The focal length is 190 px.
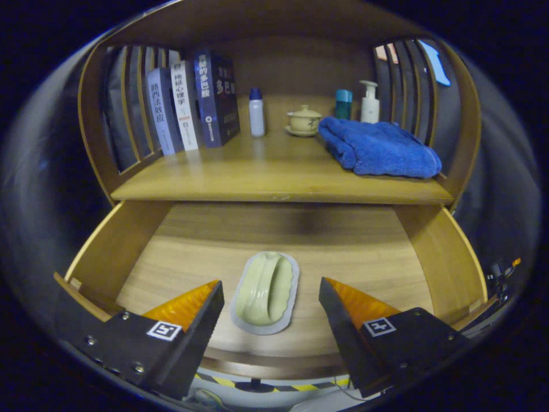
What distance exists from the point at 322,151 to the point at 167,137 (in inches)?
12.30

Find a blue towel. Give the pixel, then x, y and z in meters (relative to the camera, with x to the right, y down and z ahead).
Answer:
(379,149), at (0.138, -0.087, 0.208)

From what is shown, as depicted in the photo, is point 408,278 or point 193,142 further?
point 193,142

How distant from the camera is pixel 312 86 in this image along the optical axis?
0.38 metres

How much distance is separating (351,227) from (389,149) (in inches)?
6.93

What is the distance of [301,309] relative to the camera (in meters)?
0.20

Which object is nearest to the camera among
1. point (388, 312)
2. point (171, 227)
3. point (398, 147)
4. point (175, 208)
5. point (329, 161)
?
point (388, 312)

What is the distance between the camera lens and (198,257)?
0.28 m

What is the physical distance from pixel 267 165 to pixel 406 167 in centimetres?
20.3

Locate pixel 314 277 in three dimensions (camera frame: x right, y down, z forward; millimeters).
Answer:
(58, 115, 244)

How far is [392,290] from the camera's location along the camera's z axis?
209mm

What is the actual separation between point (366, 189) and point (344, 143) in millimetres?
81

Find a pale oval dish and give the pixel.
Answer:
(266, 292)

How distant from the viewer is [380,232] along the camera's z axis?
0.31m

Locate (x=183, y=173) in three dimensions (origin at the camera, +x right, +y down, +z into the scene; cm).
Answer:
(-13.9, -5.8, 25.9)

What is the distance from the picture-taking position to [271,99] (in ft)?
1.36

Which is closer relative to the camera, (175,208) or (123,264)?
(123,264)

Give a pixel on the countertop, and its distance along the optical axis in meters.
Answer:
(267, 171), 0.246 meters

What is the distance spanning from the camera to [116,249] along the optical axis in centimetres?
21.5

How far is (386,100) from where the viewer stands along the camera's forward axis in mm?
326
